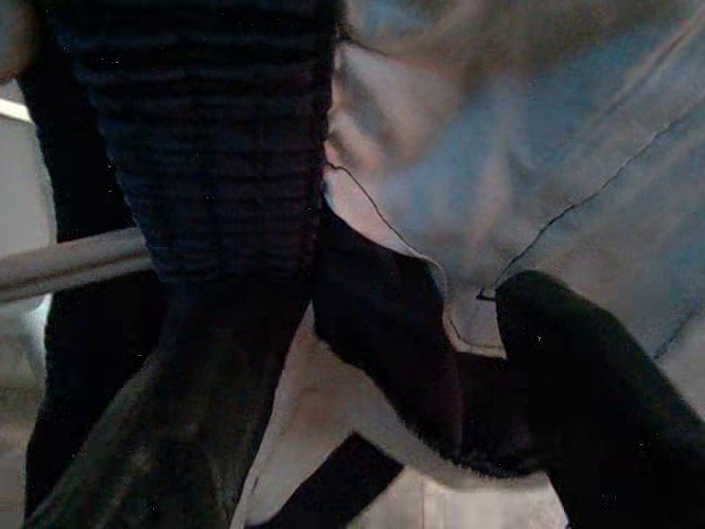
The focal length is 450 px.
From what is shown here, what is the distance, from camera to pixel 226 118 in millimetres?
60

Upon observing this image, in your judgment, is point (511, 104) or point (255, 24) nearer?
point (255, 24)

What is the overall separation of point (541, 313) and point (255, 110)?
59 millimetres

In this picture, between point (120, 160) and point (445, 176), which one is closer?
point (120, 160)

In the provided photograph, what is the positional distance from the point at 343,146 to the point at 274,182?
1.8 cm

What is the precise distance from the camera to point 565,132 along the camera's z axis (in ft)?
0.270

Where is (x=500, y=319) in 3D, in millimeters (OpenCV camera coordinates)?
(30, 13, 92)

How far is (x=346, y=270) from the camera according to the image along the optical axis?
0.091m

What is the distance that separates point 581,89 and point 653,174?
0.077 ft

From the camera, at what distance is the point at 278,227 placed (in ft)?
0.256

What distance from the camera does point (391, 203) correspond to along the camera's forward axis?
0.294 ft

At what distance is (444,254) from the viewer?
93 mm

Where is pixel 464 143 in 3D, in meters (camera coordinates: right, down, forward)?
(0.021, -0.022, 0.085)

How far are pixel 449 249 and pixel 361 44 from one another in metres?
0.044

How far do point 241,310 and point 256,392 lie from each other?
0.050ft

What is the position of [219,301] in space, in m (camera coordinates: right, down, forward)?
(-0.023, 0.008, 0.078)

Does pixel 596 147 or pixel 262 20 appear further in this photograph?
pixel 596 147

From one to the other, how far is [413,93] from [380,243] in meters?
0.029

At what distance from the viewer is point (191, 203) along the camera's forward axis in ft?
0.217

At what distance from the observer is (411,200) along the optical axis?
8.9cm

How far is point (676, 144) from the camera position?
0.082 metres
